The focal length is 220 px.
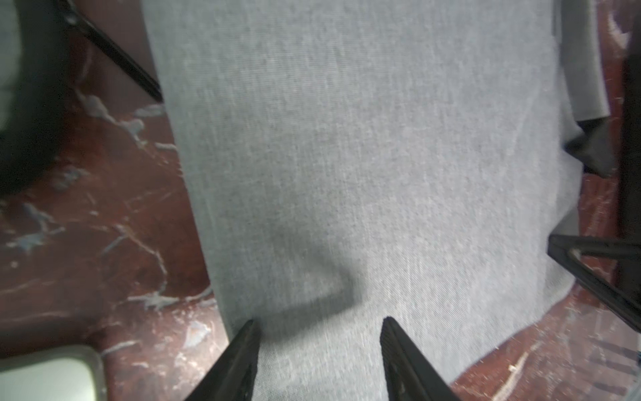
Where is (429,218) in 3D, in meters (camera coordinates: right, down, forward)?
(0.056, 0.009, 0.114)

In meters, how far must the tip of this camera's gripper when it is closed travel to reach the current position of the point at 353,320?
0.029

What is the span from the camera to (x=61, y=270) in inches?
3.62

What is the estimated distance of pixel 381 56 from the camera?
0.322 ft

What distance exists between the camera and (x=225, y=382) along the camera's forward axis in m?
0.063

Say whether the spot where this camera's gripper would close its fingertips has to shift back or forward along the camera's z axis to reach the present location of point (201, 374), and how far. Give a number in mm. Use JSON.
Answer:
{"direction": "forward", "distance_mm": 20}

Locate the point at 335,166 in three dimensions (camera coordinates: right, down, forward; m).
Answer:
(0.007, -0.013, 0.097)

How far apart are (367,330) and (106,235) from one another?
0.130 meters

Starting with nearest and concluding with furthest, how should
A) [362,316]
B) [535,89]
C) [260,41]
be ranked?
[260,41] → [362,316] → [535,89]

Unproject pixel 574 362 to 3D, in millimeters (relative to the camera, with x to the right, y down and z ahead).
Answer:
(321, 192, 282)

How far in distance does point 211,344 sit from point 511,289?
7.53 inches

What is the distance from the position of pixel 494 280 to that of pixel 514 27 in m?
0.139

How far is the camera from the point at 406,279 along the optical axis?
0.381 feet

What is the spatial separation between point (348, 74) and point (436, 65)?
0.050m

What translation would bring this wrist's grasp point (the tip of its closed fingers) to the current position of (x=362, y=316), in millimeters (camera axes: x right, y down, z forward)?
(22, 7, 22)

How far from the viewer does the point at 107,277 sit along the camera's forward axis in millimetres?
98

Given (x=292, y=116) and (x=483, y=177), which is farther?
(x=483, y=177)

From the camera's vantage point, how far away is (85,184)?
93 mm

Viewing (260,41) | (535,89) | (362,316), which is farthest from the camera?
(535,89)

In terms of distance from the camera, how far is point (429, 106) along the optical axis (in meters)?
0.110

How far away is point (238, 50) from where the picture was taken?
8.8cm

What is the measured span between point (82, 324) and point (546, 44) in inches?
11.06

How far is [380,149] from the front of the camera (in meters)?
0.102

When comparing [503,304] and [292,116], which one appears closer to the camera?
[292,116]

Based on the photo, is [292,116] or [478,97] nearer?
[292,116]

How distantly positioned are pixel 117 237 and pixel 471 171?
0.578 feet

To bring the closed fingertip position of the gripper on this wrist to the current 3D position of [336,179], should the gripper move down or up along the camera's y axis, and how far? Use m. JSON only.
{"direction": "up", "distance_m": 0.059}
